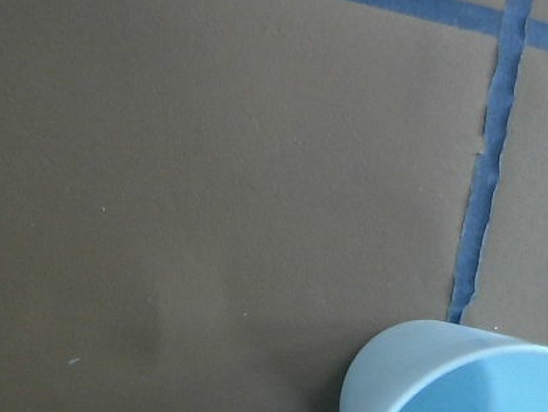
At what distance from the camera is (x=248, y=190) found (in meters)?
0.209

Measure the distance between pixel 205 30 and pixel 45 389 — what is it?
129mm

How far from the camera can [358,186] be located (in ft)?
0.688

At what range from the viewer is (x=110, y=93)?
0.679 ft

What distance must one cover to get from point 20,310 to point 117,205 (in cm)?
4.5

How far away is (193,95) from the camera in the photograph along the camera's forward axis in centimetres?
20.8

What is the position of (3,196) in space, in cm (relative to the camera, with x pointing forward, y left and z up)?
(20.6, 8.7, 0.3)

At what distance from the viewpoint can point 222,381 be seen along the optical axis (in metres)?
0.209

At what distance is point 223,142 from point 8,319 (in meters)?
0.090

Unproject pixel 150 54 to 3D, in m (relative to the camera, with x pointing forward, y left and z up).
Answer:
(0.207, 0.041, 0.051)

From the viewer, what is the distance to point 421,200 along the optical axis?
0.691ft

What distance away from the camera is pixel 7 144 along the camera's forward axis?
20.6 cm

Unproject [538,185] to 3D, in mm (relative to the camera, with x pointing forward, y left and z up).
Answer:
(212, -95, 7)

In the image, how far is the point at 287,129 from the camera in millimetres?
209

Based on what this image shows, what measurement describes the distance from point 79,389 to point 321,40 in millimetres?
141

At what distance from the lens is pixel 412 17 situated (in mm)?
209

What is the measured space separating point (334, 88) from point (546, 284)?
0.337 feet

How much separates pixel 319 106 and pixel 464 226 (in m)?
0.066
